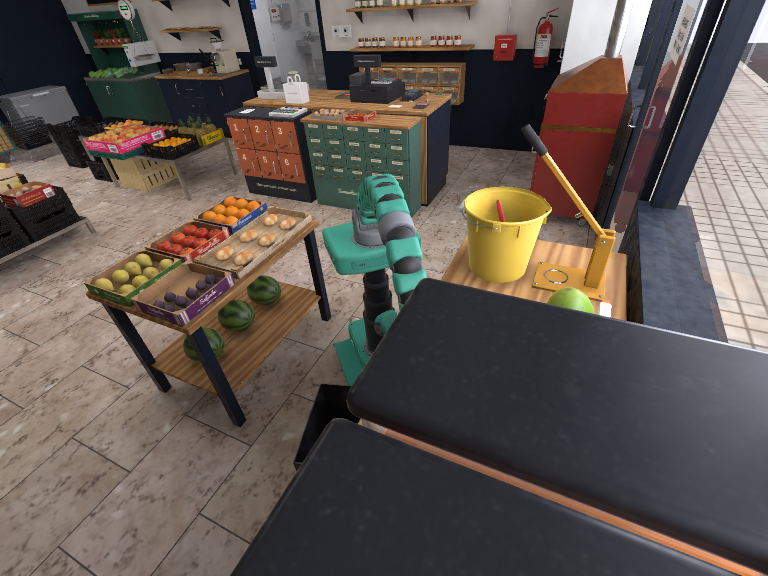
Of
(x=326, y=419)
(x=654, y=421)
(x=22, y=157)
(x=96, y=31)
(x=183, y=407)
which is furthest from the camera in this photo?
(x=96, y=31)

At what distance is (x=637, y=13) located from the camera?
124.79 inches

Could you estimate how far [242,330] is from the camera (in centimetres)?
222.1

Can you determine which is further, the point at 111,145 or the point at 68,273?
the point at 111,145

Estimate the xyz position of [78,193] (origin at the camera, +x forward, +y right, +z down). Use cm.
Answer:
(474.1, -369.4, -114.3)

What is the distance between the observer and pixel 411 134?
10.697 feet

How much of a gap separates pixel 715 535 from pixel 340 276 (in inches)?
112.49

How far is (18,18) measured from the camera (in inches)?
245.98

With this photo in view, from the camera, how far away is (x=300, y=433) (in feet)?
6.500

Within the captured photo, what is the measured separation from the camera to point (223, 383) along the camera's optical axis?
1.845 metres

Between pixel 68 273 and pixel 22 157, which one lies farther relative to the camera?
pixel 22 157

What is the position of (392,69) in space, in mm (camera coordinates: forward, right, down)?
(4786, 104, -2668)

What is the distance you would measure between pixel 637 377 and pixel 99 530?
86.28 inches

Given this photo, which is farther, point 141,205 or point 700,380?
point 141,205

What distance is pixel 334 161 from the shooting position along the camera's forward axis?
366.3 cm

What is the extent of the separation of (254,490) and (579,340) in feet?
5.985

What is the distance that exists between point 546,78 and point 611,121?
1.908 meters

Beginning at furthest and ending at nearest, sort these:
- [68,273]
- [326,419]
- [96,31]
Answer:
[96,31], [68,273], [326,419]

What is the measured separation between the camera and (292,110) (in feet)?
11.992

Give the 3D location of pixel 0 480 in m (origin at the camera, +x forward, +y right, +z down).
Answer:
(1.887, -1.846, 0.927)

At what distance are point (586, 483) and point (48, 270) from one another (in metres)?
4.359

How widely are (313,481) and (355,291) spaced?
2607 mm

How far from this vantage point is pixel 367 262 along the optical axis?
158.3cm
